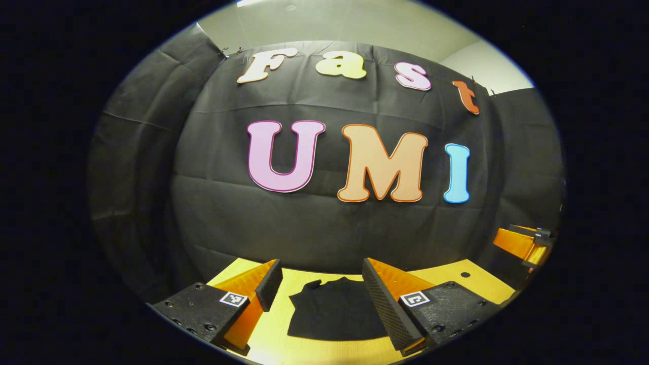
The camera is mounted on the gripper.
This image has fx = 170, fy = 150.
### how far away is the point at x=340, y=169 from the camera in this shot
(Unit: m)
approx. 0.540 m

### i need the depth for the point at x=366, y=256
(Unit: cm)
approx. 55.3 cm

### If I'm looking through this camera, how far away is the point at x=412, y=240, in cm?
approx. 54.1 cm

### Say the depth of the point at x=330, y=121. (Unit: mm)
approx. 537 mm

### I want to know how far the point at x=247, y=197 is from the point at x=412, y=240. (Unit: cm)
approx. 66.9 cm

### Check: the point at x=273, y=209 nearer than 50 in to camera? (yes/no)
yes

